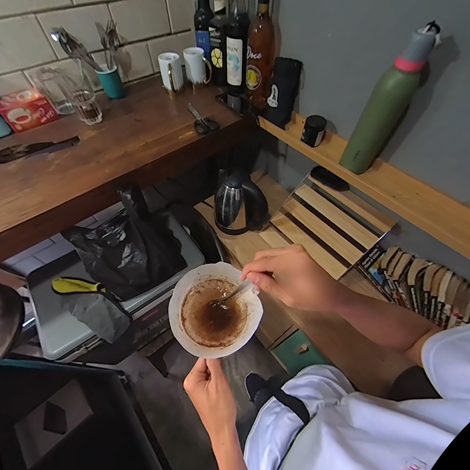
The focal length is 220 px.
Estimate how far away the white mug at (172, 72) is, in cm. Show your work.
Opposite edges: (167, 52), (174, 92)
Actual span ≈ 13.5 cm
Span in pixels = √((174 - 167)² + (92 - 52)²) = 41 px
Distance from the camera = focal length × actual span / span in pixels = 220 × 13.5 / 41 = 72.4 cm
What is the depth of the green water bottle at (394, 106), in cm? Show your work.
Opposite edges: (431, 21), (354, 173)
Actual span ≈ 39.0 cm
Span in pixels = √((431 - 354)² + (173 - 21)²) = 170 px
Distance from the camera = focal length × actual span / span in pixels = 220 × 39.0 / 170 = 50.5 cm
